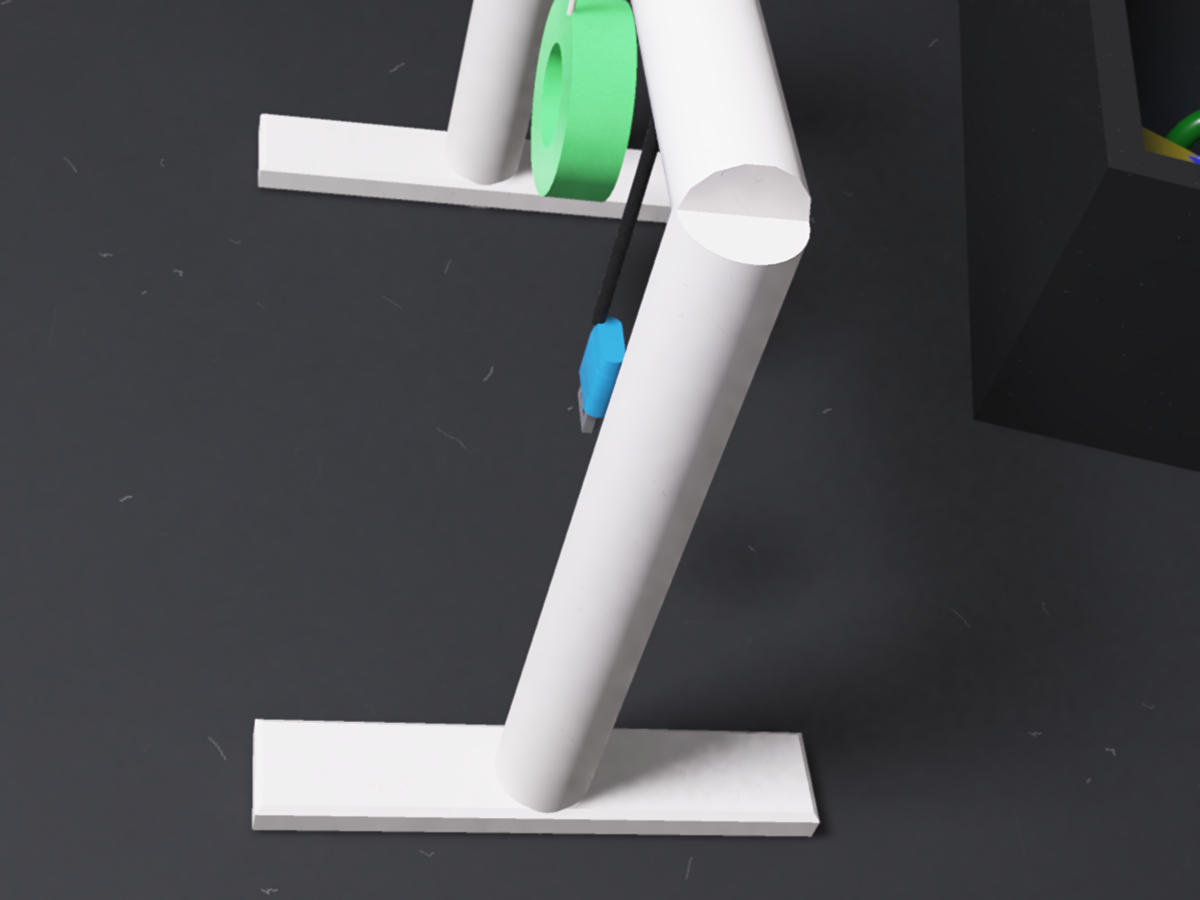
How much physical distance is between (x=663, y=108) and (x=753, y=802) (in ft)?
0.753

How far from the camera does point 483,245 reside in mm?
697

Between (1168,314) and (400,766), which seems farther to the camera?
(1168,314)

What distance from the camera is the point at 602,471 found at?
1.439 feet

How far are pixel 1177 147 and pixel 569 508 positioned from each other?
0.885 feet

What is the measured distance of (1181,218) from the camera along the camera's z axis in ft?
2.019

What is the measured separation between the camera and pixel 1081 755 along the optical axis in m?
0.603

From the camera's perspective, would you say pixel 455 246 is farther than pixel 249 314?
Yes

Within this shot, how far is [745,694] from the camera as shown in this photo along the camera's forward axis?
59.1 centimetres

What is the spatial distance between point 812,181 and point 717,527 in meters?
0.190

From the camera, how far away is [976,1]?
0.833 m

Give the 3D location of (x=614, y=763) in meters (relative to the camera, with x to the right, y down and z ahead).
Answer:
(0.004, 0.089, 0.550)

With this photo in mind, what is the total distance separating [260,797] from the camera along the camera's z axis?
20.46 inches

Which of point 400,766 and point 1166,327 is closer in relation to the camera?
point 400,766

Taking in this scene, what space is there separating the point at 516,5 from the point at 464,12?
0.148 m

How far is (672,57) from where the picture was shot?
0.406 meters

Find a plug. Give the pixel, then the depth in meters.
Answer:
(600,372), 0.502 meters

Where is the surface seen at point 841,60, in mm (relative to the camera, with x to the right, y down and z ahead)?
(102, -165, 820)
